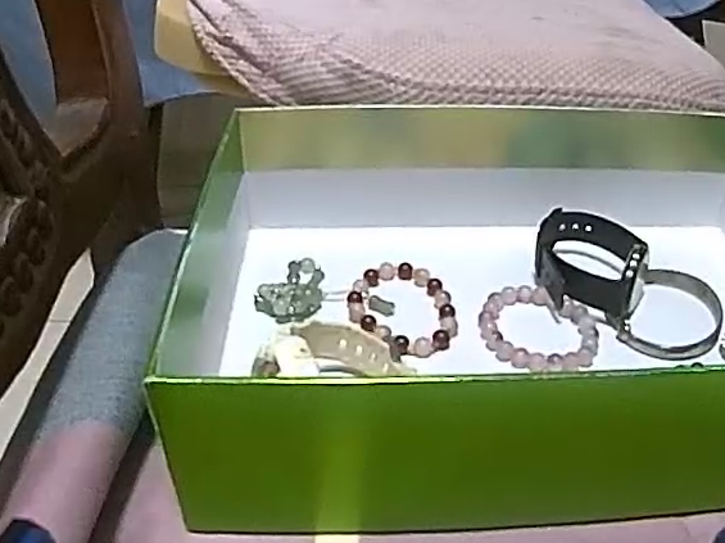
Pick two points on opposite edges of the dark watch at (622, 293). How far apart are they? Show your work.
Real size ≈ 3.8 cm
Opposite edges: (607, 320), (649, 249)
Size in the image = sqrt((649 - 607)^2 + (320 - 249)^2) = 82 px
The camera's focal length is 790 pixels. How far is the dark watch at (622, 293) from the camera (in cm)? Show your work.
Distance = focal length * real size / size in the image = 790 * 3.8 / 82 = 36.6 cm
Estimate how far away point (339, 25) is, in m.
0.468
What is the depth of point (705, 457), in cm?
24.8
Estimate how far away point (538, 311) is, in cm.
36.4
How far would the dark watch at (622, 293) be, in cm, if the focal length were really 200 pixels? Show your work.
Distance = focal length * real size / size in the image = 200 * 3.8 / 82 = 9.3 cm
